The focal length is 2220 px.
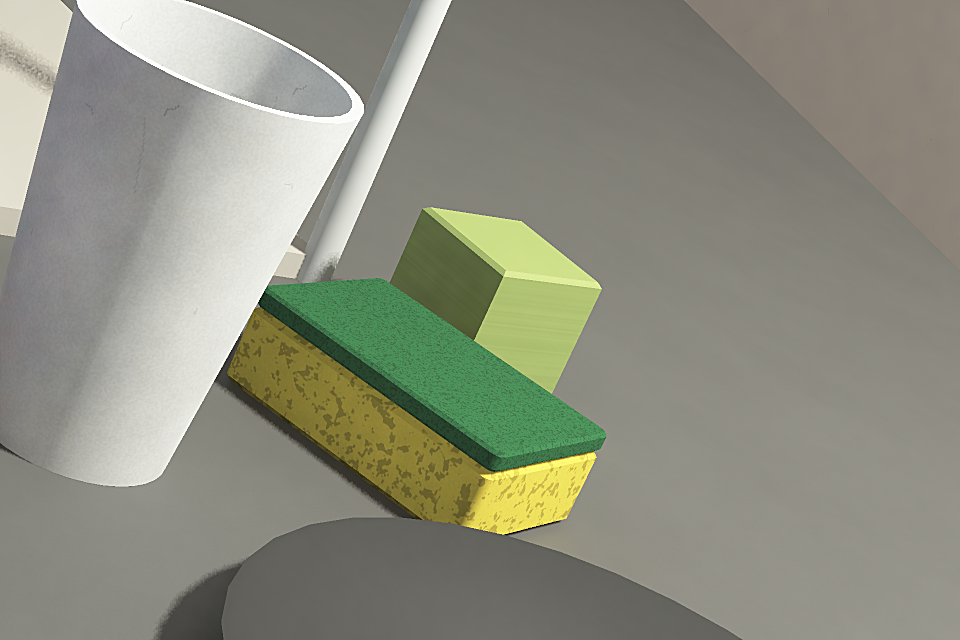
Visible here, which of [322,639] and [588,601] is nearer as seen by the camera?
[322,639]

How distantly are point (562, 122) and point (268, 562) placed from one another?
0.602 metres

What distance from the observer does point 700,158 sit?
1.133m

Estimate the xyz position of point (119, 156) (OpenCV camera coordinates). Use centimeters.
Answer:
(-8.1, -3.7, 50.0)

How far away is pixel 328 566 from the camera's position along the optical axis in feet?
1.698

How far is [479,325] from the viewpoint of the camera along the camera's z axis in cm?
67.9

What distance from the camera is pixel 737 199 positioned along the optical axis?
3.561 feet

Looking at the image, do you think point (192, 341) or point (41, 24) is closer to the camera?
point (192, 341)

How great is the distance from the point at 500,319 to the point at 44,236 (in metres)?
0.198

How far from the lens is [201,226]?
0.506 meters

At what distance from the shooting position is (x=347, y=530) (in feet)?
1.752

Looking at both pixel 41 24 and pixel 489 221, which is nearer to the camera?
pixel 489 221

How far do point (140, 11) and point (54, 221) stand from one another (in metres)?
0.063

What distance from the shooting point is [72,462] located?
1.746 ft

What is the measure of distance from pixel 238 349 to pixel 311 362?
26 millimetres

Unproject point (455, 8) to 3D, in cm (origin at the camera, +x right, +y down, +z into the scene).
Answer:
(-1.3, -17.0, 121.7)

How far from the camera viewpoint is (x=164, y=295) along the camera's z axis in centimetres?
51.3

